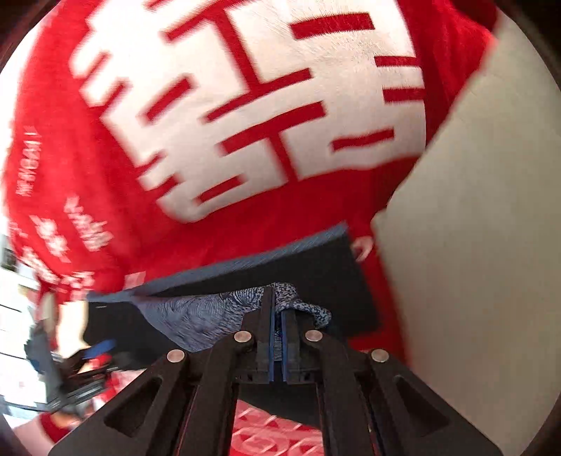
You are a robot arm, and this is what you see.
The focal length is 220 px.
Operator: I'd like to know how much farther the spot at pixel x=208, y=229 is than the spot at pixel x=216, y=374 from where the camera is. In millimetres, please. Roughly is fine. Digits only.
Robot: 286
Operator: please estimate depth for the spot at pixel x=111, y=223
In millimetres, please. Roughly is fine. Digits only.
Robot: 332
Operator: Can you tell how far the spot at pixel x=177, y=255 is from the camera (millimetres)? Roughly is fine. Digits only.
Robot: 397
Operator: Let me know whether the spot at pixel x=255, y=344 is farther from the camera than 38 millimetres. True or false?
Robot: true
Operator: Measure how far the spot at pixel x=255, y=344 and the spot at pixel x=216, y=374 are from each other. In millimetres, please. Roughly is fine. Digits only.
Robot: 23
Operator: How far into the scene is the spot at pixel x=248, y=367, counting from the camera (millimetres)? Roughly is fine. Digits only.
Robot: 70
